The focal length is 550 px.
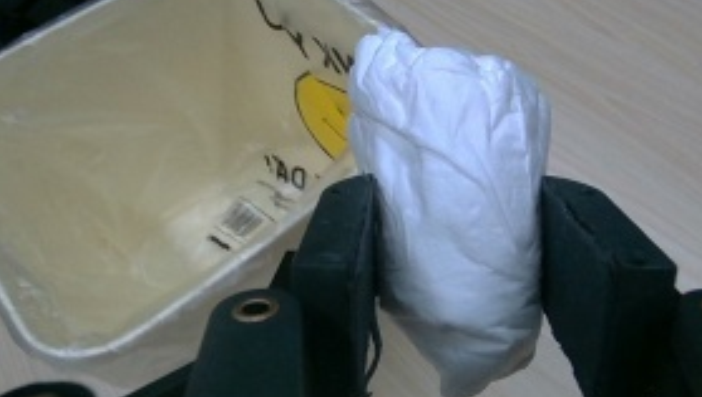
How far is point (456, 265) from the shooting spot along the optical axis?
0.092 meters

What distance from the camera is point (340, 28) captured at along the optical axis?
23.6cm

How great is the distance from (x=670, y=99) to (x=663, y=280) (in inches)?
13.46

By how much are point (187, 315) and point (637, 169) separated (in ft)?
0.916

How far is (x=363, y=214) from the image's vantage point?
87 millimetres

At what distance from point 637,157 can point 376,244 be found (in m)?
0.293

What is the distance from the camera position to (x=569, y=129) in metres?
0.349

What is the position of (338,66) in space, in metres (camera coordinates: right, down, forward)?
(-0.005, -0.062, 0.257)

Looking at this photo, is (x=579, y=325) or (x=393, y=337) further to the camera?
(x=393, y=337)

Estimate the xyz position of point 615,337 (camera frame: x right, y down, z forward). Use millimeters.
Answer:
(36, 19, 71)

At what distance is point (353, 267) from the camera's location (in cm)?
7.3

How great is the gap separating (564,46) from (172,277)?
0.313 meters

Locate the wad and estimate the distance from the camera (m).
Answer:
(454, 204), 0.092 m

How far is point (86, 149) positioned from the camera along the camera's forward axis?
0.284 metres

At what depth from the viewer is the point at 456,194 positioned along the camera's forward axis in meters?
0.092

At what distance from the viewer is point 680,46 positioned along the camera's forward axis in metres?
0.374

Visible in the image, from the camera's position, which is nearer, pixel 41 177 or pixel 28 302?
pixel 28 302

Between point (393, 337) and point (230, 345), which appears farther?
point (393, 337)
